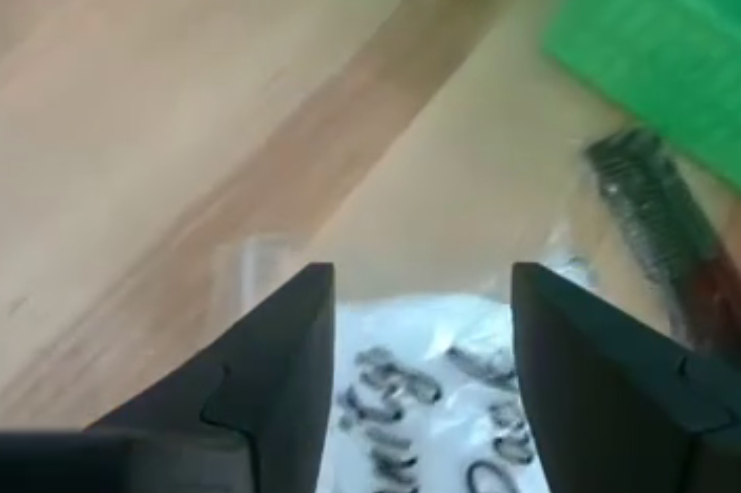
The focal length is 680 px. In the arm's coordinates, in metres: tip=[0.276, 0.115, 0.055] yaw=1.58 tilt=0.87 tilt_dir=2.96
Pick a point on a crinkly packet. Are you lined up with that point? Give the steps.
Crinkly packet: at (429, 412)
Going straight down, the gripper lands at: (382, 341)
Offset right in the image ≈ 0.010 m
Offset up in the image ≈ -0.013 m
Image right, in the arm's axes = (cos(yaw), sin(yaw)) = (cos(1.58), sin(1.58)) = (-0.009, 1.000)
Image up, in the arm's axes = (-sin(yaw), cos(yaw)) = (-1.000, -0.009)
Move = offset right × image right + offset up × image up = 0.010 × (-0.009, 1.000) + (-0.013) × (-1.000, -0.009) = (0.013, 0.010) m
Target = tip + move = (0.276, 0.115) + (0.013, 0.010) = (0.289, 0.125) m
Distance to move = √(0.013² + 0.010²) = 0.016 m
Lined up (within 0.02 m)? 0.016 < 0.02, so yes
